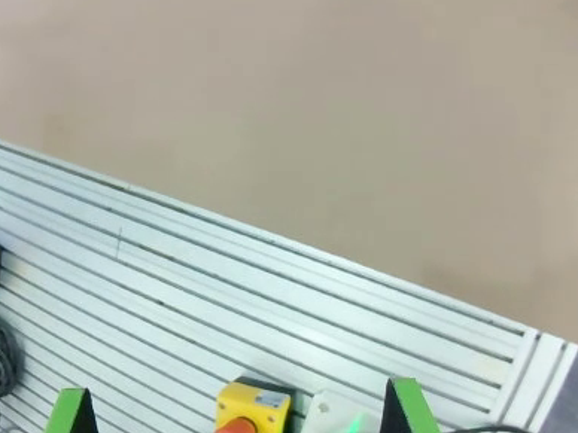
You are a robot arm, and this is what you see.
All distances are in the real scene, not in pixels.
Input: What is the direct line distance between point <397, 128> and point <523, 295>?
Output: Approximately 0.150 m
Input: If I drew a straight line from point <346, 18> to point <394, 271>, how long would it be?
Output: Approximately 0.190 m
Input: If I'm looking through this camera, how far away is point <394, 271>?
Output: Approximately 0.398 m
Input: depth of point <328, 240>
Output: Approximately 0.413 m
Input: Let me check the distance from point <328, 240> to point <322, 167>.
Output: Approximately 0.055 m
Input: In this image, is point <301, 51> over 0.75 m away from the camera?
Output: No
